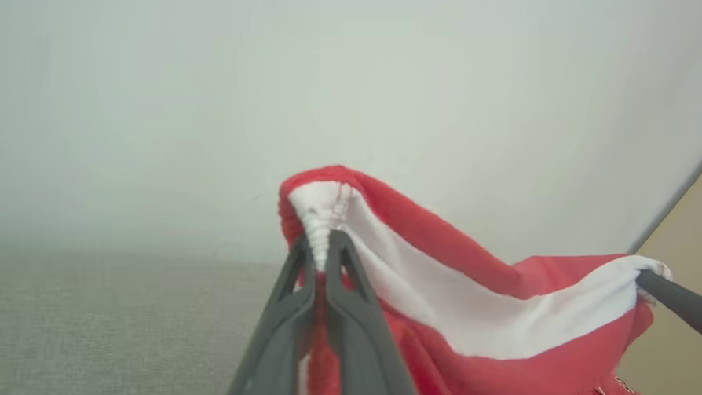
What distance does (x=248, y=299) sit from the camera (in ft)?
1.195

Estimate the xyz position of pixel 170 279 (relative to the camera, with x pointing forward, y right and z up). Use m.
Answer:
(0.346, -0.173, -0.078)

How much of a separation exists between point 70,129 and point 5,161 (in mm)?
82

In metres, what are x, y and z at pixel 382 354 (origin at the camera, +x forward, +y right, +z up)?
(0.068, 0.006, -0.029)

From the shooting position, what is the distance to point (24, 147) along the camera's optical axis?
40.5 cm

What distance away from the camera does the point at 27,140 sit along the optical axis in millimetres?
404

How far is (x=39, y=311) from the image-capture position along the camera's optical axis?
249 millimetres

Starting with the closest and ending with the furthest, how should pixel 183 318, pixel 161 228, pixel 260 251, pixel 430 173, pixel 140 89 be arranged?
pixel 183 318 → pixel 140 89 → pixel 161 228 → pixel 260 251 → pixel 430 173

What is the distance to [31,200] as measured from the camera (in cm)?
43.0

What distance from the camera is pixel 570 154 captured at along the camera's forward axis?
824 mm

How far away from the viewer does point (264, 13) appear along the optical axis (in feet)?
1.561

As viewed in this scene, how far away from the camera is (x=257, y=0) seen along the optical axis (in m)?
0.465

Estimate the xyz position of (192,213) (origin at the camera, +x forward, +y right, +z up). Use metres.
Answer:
(0.543, -0.233, -0.024)

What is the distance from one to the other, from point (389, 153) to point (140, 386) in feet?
1.705

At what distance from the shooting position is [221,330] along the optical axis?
0.307 metres

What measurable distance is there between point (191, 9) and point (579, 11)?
62.7 cm

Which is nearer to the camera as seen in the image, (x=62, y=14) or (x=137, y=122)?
(x=62, y=14)

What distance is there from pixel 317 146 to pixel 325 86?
8.8 centimetres

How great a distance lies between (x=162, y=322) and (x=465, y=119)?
593 mm

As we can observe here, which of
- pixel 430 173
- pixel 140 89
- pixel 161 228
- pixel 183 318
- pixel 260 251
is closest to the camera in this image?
pixel 183 318

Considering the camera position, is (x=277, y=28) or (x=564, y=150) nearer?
(x=277, y=28)

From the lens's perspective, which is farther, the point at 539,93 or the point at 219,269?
the point at 539,93

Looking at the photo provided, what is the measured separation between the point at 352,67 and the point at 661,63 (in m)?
0.684
